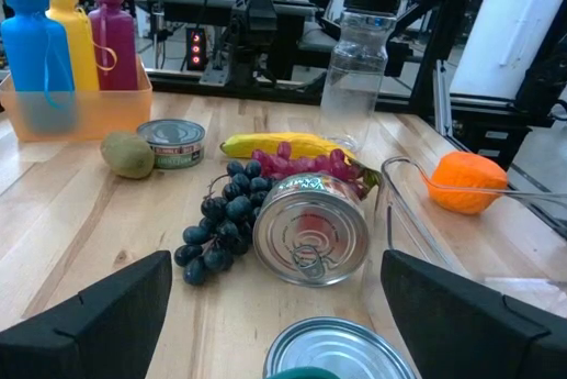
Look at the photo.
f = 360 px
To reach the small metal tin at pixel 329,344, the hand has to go right.
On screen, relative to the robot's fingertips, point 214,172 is higher.
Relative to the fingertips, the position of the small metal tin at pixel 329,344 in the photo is lower.
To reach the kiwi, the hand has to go left.
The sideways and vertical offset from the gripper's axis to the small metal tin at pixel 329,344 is 0.037 metres right and 0.091 metres down.
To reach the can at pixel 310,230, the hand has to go right.
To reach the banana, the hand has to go right.
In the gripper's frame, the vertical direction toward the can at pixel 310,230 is down.
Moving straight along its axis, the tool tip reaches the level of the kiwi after 0.285 metres.
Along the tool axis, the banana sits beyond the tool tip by 0.356 metres.
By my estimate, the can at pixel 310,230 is 0.248 metres from the camera.
